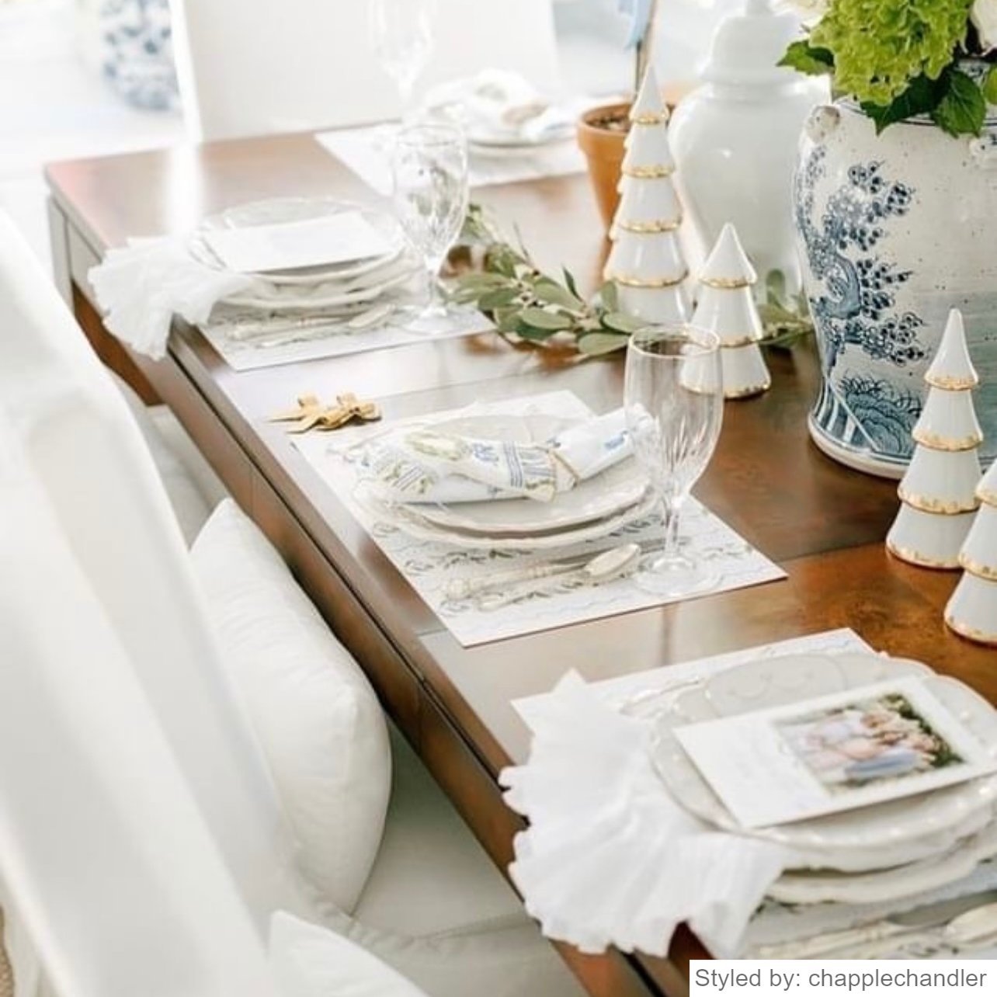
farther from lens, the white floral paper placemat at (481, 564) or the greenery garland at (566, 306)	the greenery garland
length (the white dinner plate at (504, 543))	0.28 meters
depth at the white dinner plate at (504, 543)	2.87 meters
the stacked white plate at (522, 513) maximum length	0.27 meters
